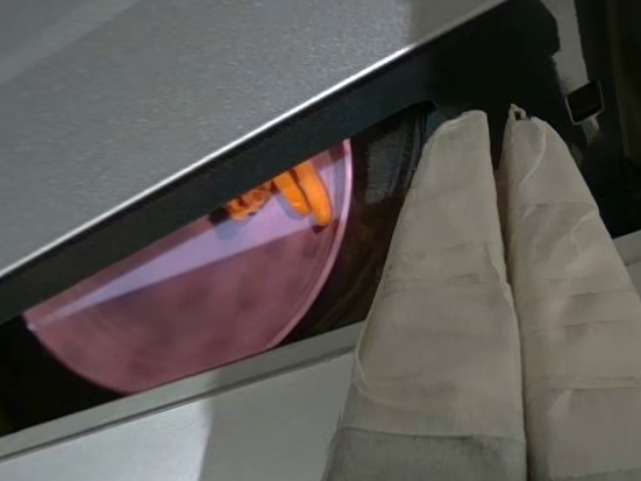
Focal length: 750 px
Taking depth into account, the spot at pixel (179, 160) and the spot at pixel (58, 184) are 3cm apart.
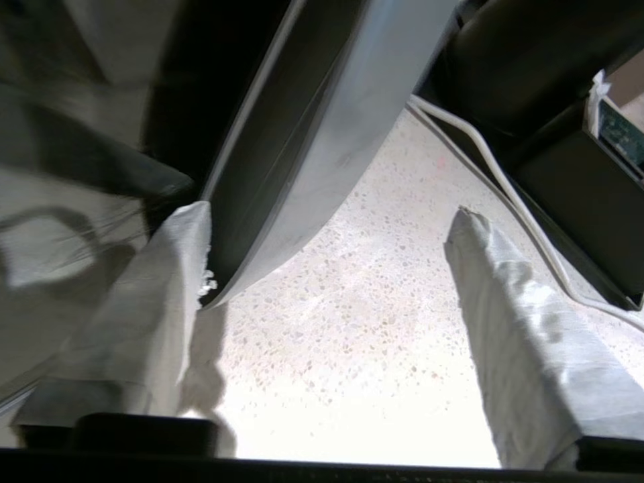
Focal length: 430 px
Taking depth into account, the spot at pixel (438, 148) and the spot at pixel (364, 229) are 15cm apart.
